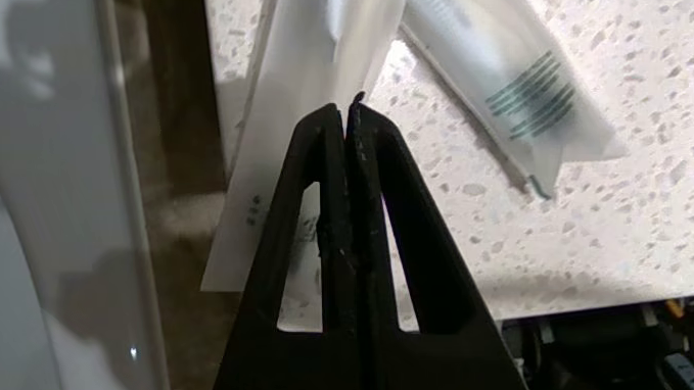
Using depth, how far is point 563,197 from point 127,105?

Roughly 32.3 centimeters

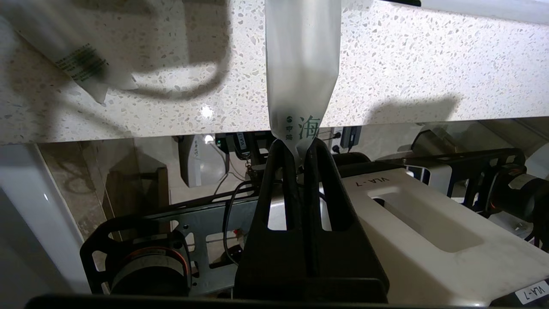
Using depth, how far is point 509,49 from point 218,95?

Roughly 33.5 centimeters

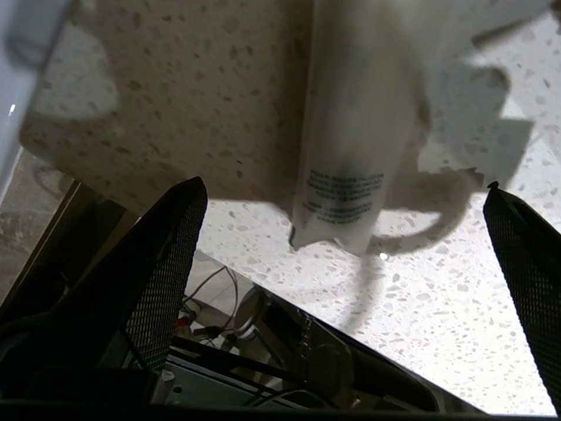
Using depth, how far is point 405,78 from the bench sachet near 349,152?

Roughly 2.7 centimeters

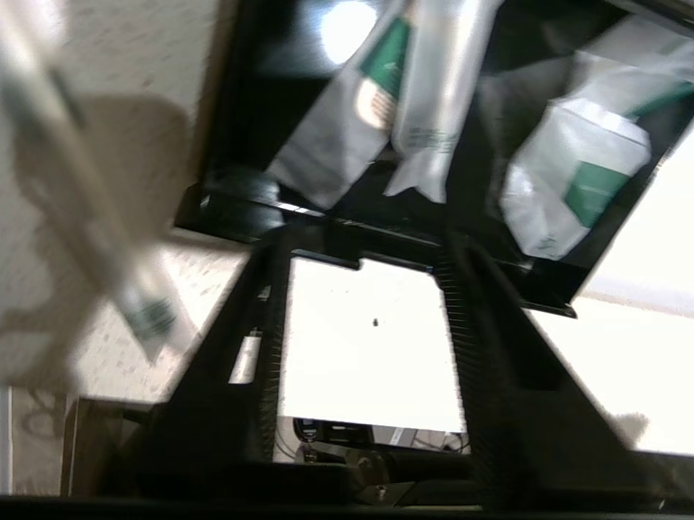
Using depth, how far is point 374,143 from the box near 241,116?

Roughly 6.5 centimeters

